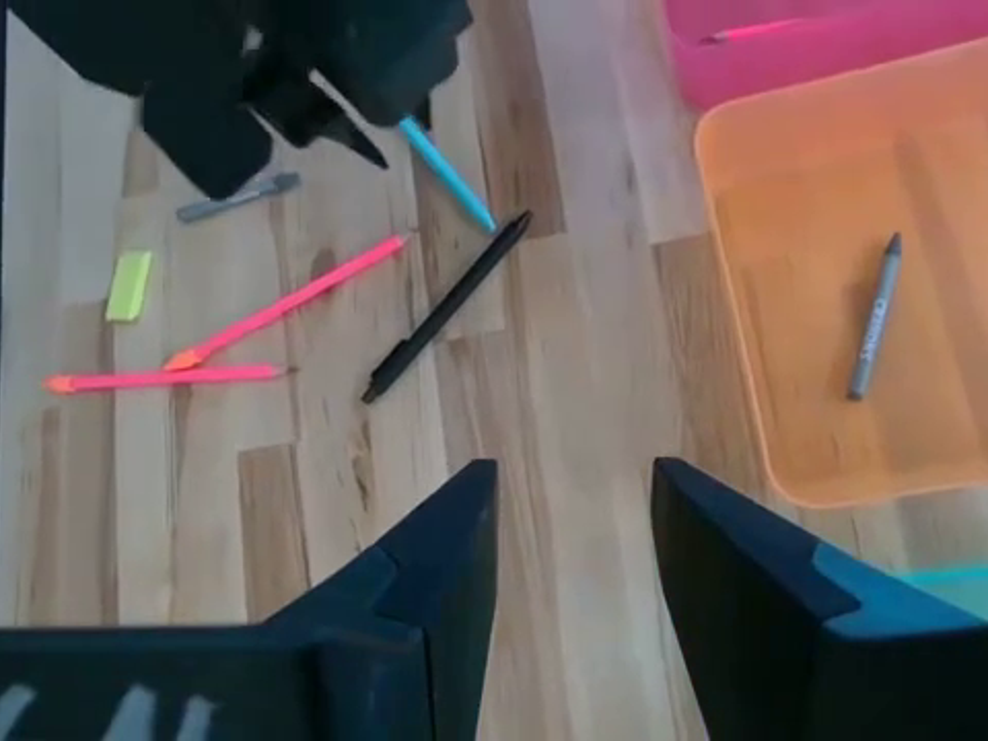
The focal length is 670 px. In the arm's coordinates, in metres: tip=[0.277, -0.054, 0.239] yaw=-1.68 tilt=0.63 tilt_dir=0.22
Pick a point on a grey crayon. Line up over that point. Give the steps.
Grey crayon: at (875, 320)
Spot straight below the gripper: (654, 514)
Error right in the picture ≈ 0.114 m
Error up in the picture ≈ 0.094 m
Picture right, in the arm's axes = (cos(yaw), sin(yaw)) = (cos(-1.68), sin(-1.68)) = (-0.109, -0.994)
Picture up, in the arm's axes = (-sin(yaw), cos(yaw)) = (0.994, -0.109)
Move = error right · picture right + error up · picture up = 0.114 · (-0.109, -0.994) + 0.094 · (0.994, -0.109) = (0.081, -0.124) m
New position = tip + move = (0.277, -0.054) + (0.081, -0.124) = (0.358, -0.178) m
Distance to move = √(0.081² + (-0.124)²) = 0.148 m
Lined up before the move (within 0.02 m)? 0.148 ≥ 0.02, so no
